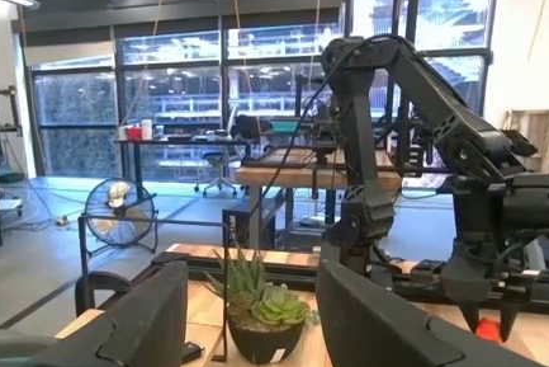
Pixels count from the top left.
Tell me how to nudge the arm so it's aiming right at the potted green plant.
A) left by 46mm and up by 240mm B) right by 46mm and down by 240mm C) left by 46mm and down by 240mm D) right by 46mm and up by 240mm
B
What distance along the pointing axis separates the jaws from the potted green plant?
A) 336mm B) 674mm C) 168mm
A
